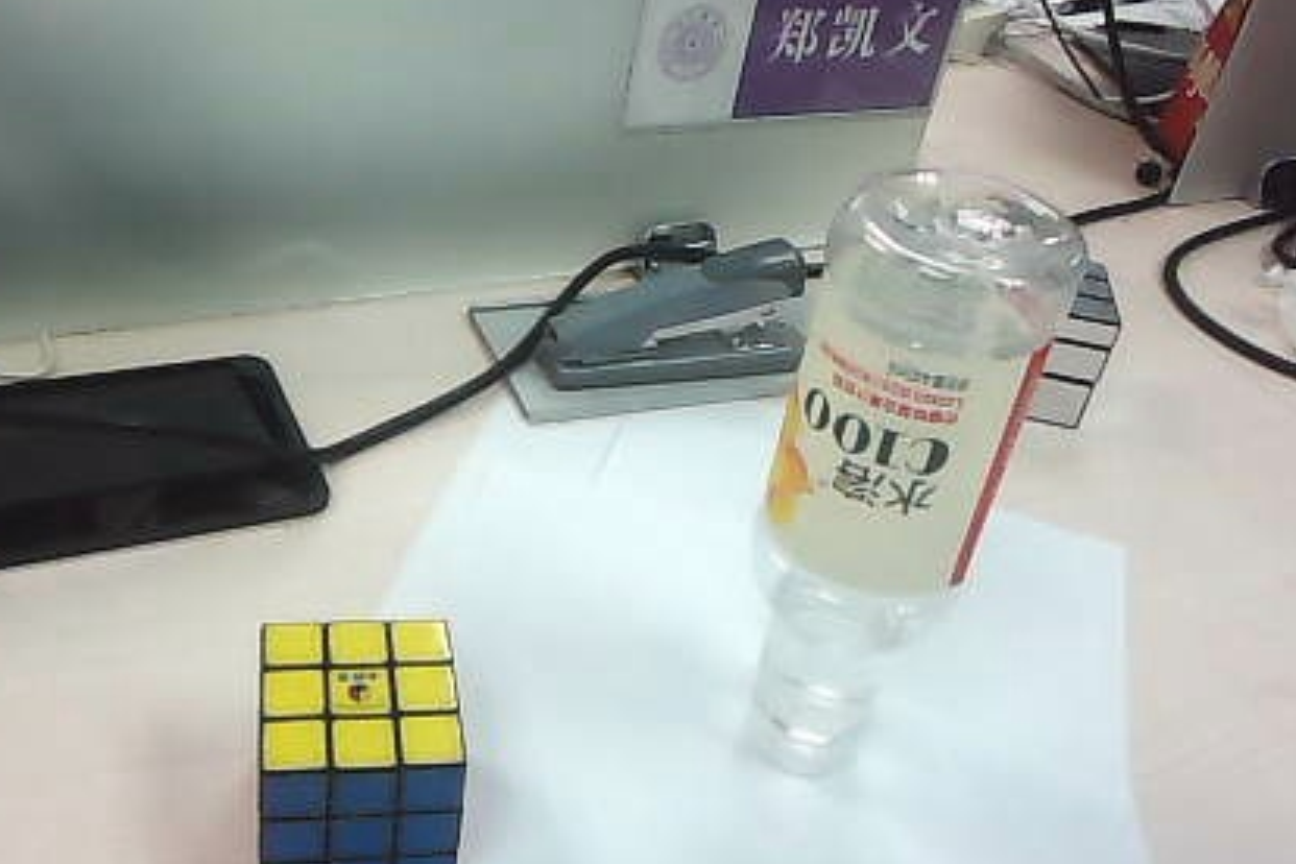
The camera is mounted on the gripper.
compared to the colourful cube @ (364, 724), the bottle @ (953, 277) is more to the right in this shot.
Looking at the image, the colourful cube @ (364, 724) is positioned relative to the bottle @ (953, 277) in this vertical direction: down.
